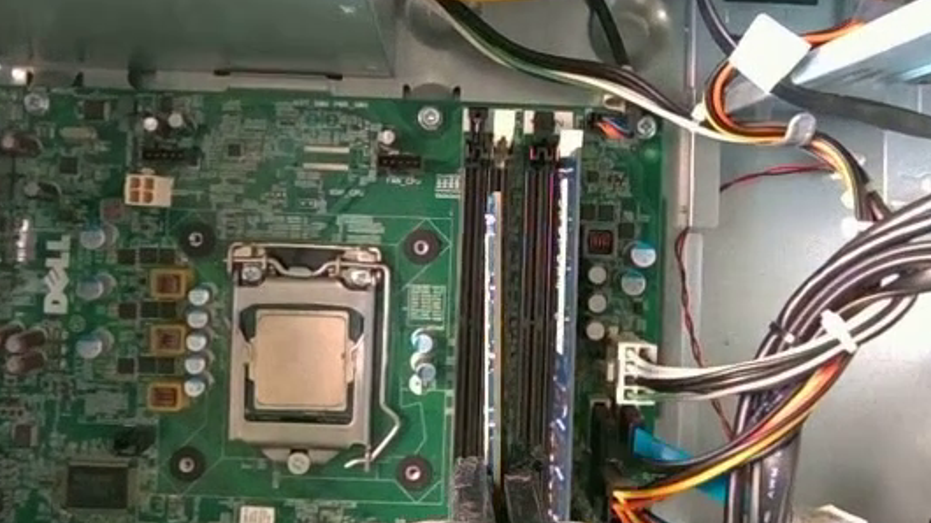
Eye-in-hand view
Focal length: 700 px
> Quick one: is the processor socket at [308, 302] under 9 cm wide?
yep
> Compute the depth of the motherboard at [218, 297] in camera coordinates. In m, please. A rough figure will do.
0.23 m from the camera.
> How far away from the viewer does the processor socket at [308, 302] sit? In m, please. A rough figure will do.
0.23 m, roughly.
